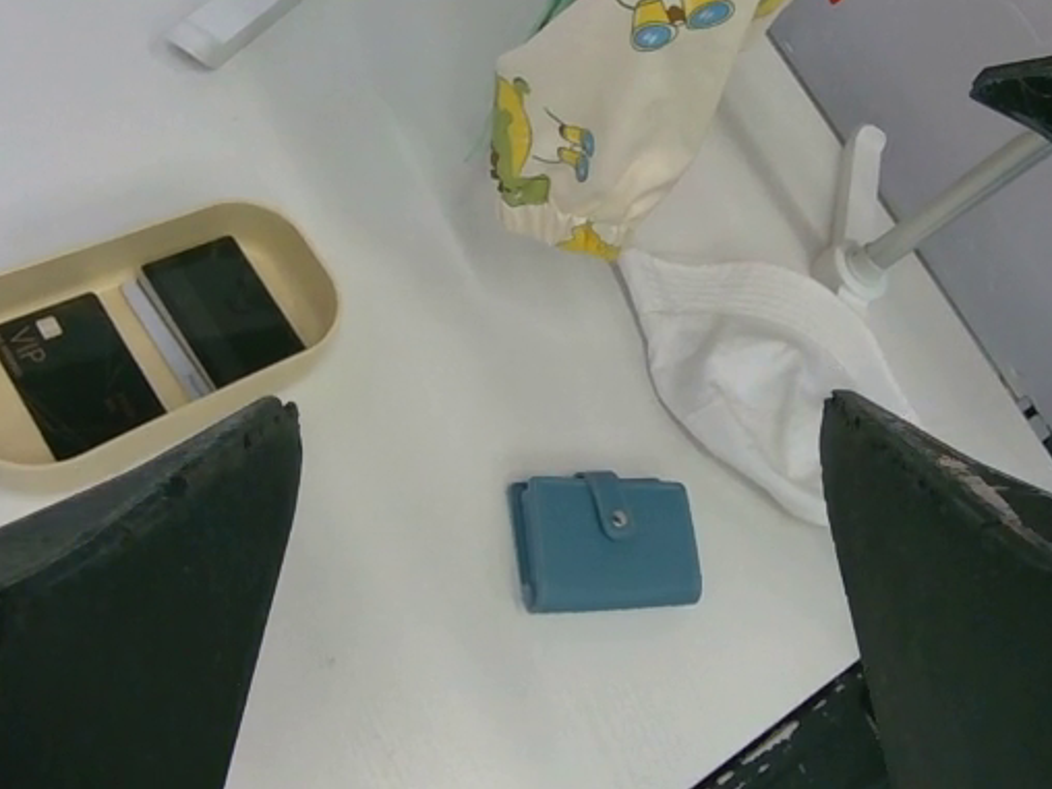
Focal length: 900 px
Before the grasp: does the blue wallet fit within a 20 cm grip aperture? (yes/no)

yes

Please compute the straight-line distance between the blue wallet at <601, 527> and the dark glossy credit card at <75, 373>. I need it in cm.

28.4

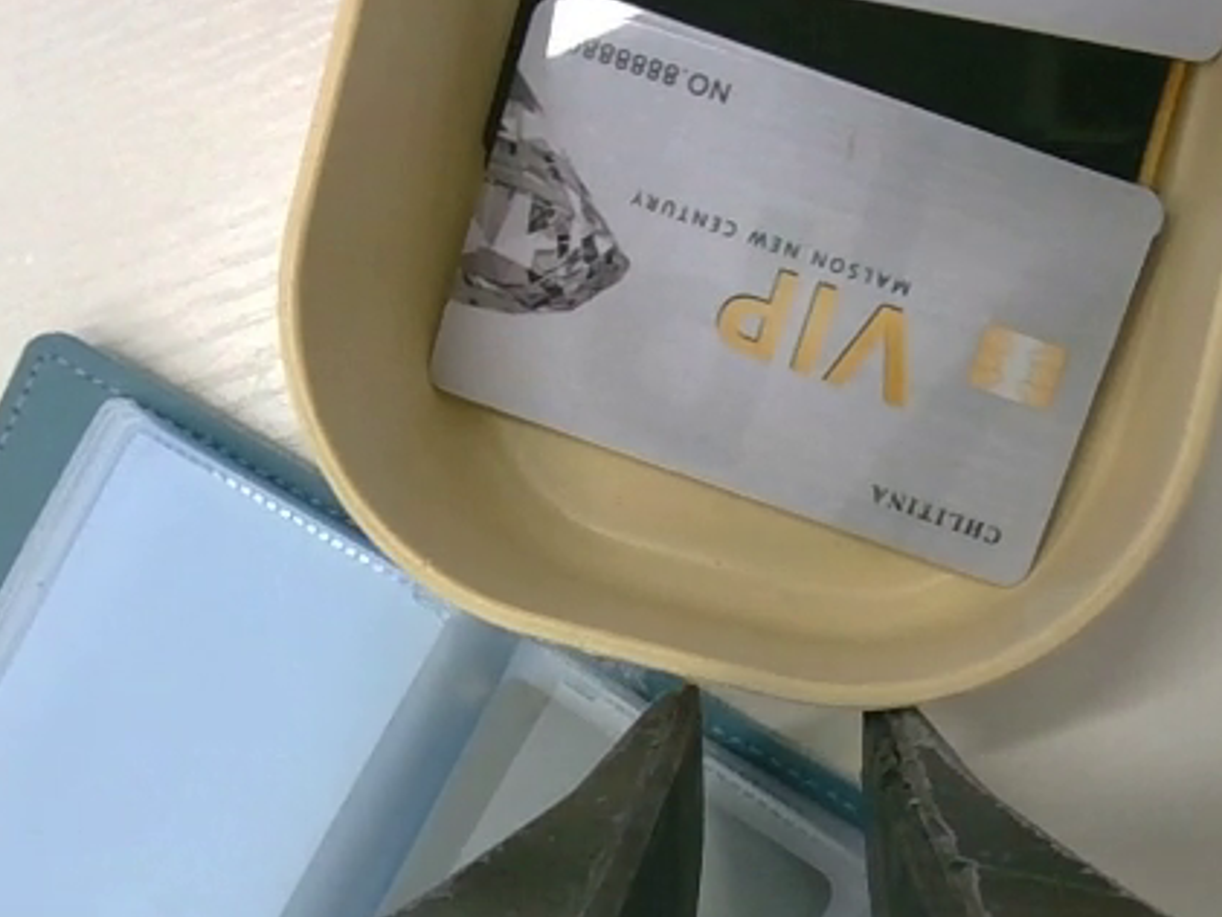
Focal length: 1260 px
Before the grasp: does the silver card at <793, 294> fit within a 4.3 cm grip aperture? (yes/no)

no

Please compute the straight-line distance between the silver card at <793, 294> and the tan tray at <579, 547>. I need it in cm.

4.4

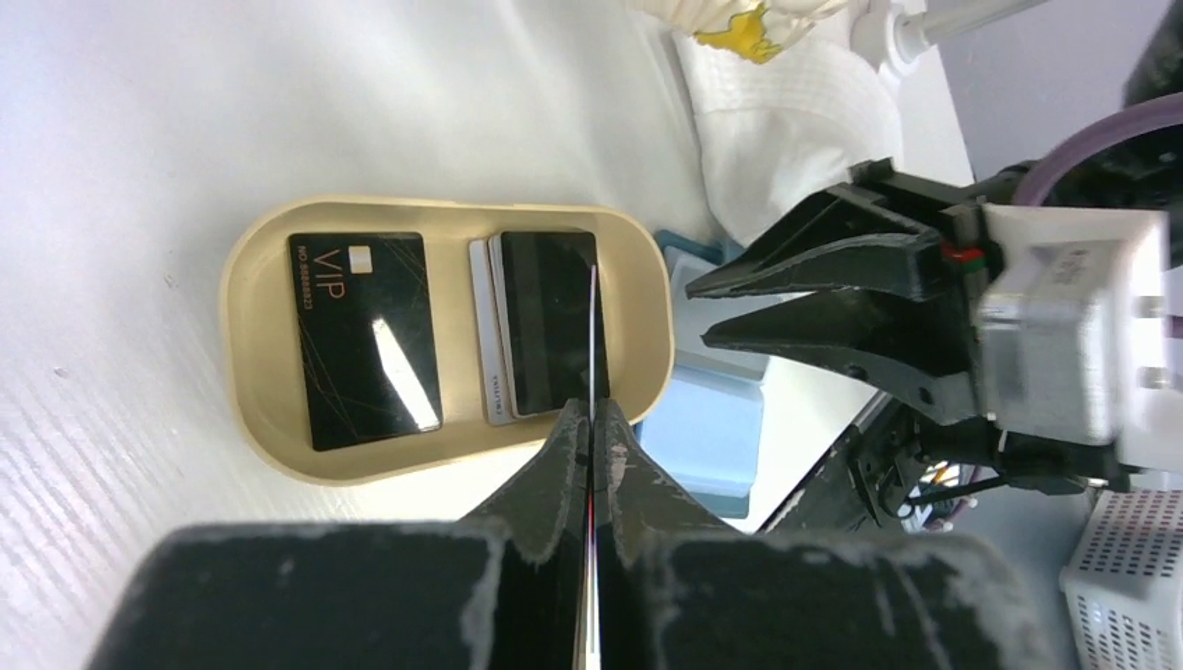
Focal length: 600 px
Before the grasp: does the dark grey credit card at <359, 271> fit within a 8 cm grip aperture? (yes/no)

yes

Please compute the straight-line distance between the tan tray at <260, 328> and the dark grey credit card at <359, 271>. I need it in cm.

4.2

